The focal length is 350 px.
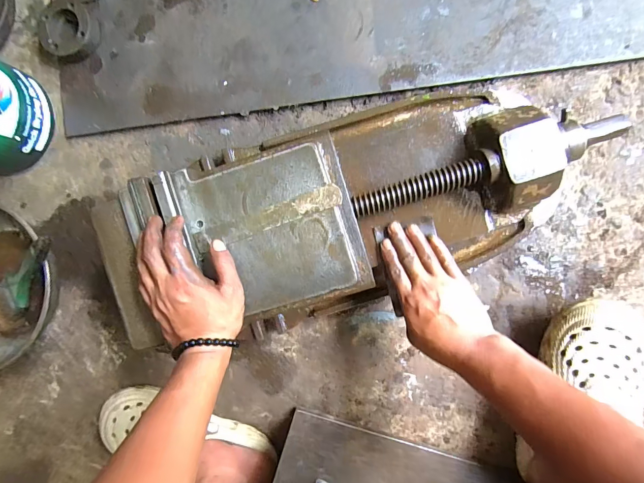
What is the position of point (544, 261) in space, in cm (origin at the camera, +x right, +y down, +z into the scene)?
(31.1, 2.8, 48.7)

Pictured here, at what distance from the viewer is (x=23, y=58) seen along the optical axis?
540mm

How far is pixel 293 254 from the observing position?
1.243 feet

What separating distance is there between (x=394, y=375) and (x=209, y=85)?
50.0 cm

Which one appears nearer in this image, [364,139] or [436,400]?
[364,139]

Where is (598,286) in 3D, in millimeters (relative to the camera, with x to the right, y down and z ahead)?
(380, 61, 480)

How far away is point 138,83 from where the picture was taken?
0.516m

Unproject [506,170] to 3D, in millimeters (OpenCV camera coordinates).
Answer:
(190, -73, 359)

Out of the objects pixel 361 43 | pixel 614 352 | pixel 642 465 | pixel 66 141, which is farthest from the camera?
pixel 66 141

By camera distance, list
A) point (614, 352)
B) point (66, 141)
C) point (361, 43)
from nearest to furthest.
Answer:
1. point (614, 352)
2. point (361, 43)
3. point (66, 141)

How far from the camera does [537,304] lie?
49.0cm

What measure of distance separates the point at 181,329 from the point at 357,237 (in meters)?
0.202

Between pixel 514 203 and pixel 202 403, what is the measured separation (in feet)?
1.215

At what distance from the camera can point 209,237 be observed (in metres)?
0.384

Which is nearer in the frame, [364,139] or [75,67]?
[364,139]

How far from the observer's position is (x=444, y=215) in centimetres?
41.5

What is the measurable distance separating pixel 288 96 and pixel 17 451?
743 millimetres

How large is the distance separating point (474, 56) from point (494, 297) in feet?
1.099

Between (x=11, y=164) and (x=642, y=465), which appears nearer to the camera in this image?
(x=642, y=465)

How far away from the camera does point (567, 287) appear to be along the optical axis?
486mm

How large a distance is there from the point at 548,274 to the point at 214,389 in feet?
1.500

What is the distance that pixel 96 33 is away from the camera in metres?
0.509

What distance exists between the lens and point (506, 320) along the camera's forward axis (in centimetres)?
49.4
